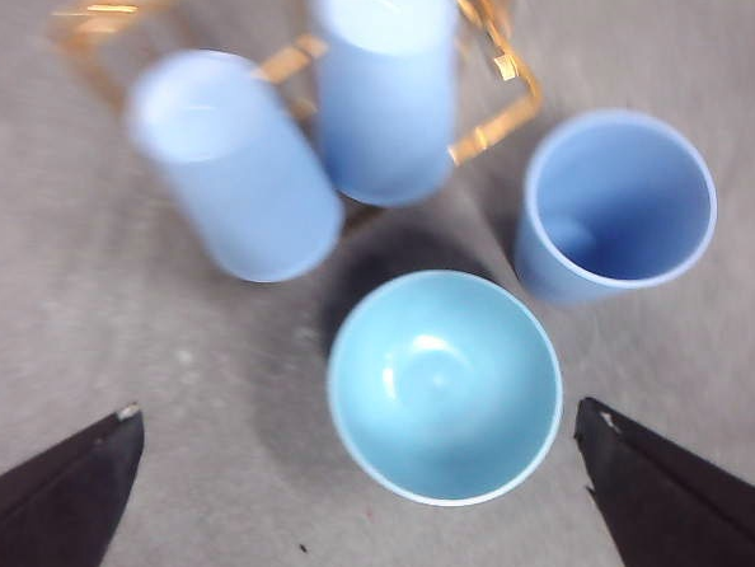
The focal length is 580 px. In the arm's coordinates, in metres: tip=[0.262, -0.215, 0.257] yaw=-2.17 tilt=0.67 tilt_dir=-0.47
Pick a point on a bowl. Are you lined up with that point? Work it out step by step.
Bowl: at (444, 382)
Going straight down, the gripper lands at: (403, 446)
Offset right in the picture ≈ 0.025 m
Offset up in the picture ≈ 0.036 m
Picture right, in the arm's axes = (cos(yaw), sin(yaw)) = (cos(-2.17), sin(-2.17)) = (-0.564, -0.826)
Picture up, in the arm's axes = (-sin(yaw), cos(yaw)) = (0.826, -0.564)
Move = offset right × picture right + offset up × picture up = 0.025 × (-0.564, -0.826) + 0.036 × (0.826, -0.564) = (0.016, -0.041) m
New position = tip + move = (0.262, -0.215) + (0.016, -0.041) = (0.278, -0.256) m
Distance to move = √(0.016² + (-0.041)²) = 0.044 m
Lined up (within 0.02 m)? 0.044 ≥ 0.02, so no
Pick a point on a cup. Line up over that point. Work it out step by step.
Cup: at (252, 187)
Going straight down, the gripper lands at: (403, 446)
Offset right in the picture ≈ -0.063 m
Offset up in the picture ≈ 0.112 m
Picture right, in the arm's axes = (cos(yaw), sin(yaw)) = (cos(-2.17), sin(-2.17)) = (-0.564, -0.826)
Picture up, in the arm's axes = (-sin(yaw), cos(yaw)) = (0.826, -0.564)
Move = offset right × picture right + offset up × picture up = -0.063 × (-0.564, -0.826) + 0.112 × (0.826, -0.564) = (0.128, -0.011) m
New position = tip + move = (0.262, -0.215) + (0.128, -0.011) = (0.390, -0.226) m
Distance to move = √(0.128² + (-0.011)²) = 0.128 m
Lined up already (within 0.02 m)? 0.128 ≥ 0.02, so no
